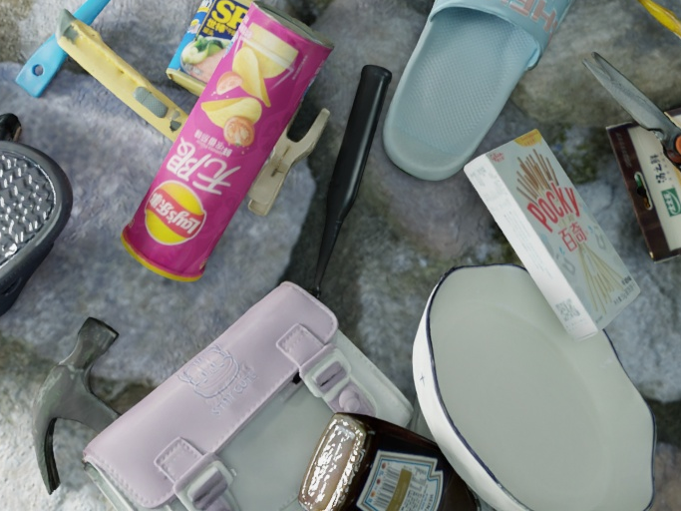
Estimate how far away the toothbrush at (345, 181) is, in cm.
74.5
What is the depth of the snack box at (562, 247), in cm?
71.8
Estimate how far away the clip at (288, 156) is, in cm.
74.2
